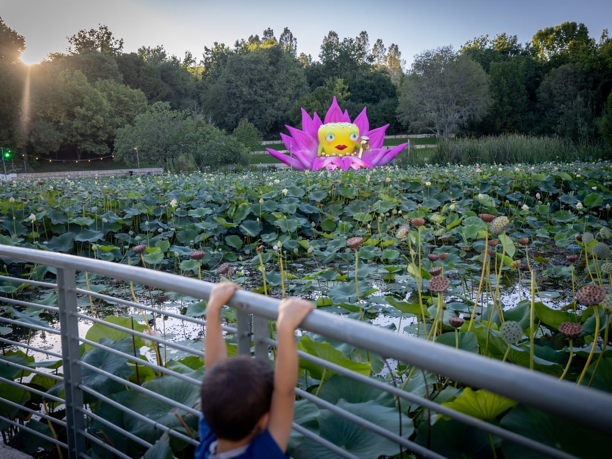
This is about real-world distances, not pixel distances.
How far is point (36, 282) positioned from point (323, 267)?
2.89m

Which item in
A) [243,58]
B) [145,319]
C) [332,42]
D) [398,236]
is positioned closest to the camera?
[145,319]

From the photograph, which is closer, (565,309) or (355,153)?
(565,309)

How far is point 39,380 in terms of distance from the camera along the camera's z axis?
198cm

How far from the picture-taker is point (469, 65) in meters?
26.8

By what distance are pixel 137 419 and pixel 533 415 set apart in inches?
42.5

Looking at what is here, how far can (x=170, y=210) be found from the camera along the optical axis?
532 centimetres

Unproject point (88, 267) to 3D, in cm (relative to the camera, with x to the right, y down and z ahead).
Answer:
(-56, 10, 131)

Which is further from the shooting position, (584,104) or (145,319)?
(584,104)

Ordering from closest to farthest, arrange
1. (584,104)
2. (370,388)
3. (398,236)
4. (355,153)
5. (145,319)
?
(370,388)
(145,319)
(398,236)
(355,153)
(584,104)

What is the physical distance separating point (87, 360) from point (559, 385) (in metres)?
1.50

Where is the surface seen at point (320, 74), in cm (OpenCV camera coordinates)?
(108, -1170, 3849)

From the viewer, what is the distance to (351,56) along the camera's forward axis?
127ft

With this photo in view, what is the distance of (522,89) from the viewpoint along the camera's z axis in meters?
28.7

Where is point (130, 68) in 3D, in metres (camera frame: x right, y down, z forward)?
(-11.42, -10.48, 33.08)

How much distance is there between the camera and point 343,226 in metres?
5.06

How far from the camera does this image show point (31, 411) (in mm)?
1591

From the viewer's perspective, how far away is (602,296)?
1.23 metres

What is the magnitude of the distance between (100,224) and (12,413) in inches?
134

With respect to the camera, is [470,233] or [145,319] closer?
[145,319]

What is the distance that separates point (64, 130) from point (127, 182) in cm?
1958

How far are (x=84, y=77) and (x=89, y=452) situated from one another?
28.1 m

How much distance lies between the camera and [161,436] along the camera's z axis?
1.40m
